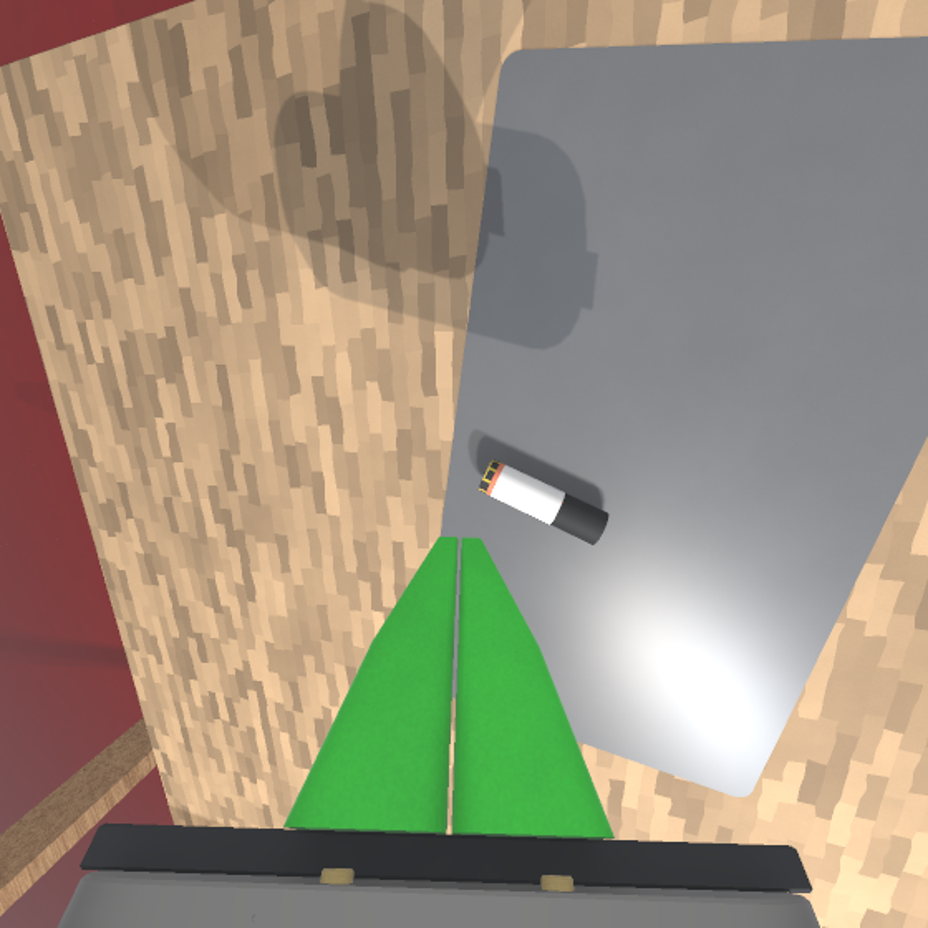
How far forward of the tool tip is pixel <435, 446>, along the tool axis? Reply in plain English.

About 9.6cm along the axis.

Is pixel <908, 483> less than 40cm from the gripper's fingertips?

Yep.

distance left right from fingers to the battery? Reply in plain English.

Estimate: 4.0cm to the right.

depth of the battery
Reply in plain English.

Somewhere near 19.6cm.

